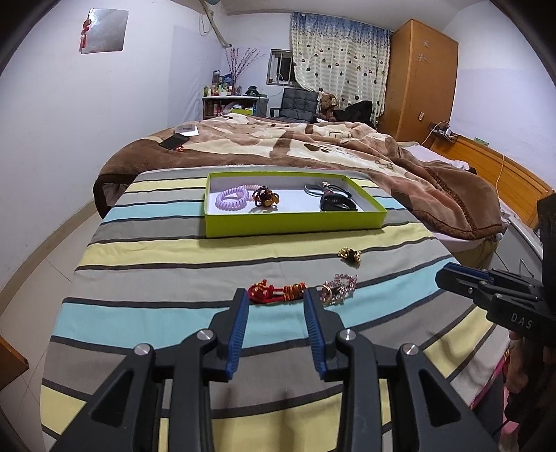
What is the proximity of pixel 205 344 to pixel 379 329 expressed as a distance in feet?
0.581

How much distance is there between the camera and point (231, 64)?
211.1cm

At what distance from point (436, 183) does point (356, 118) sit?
1690mm

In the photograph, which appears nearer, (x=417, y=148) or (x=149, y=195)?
(x=149, y=195)

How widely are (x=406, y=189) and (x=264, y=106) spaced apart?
7.299 feet

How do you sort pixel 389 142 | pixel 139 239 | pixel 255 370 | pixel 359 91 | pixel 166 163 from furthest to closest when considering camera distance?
pixel 359 91 > pixel 389 142 > pixel 166 163 > pixel 139 239 > pixel 255 370

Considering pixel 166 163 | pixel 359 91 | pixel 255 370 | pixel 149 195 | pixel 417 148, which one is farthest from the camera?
pixel 359 91

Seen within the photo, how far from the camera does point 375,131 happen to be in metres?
1.332

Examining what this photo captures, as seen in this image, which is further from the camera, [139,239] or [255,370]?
[139,239]

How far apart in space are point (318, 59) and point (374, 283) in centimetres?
288.5

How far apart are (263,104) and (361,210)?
99.15 inches

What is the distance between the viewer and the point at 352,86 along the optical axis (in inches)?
80.98

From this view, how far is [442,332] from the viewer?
170mm

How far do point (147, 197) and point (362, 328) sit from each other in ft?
1.277

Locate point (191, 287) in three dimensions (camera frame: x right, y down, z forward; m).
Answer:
(-0.084, 0.049, 0.202)

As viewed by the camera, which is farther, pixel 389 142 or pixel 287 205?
pixel 389 142

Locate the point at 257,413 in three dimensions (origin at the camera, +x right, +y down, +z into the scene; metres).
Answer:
(-0.013, 0.122, 0.113)

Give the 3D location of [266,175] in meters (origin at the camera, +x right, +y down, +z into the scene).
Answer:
(-0.016, -0.121, 0.392)

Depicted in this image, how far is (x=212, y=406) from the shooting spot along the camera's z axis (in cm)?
11.3

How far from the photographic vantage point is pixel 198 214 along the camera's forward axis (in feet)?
1.014

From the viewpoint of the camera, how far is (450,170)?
746 millimetres

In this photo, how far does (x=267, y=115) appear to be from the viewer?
2353 millimetres

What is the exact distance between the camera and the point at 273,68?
7.132 feet
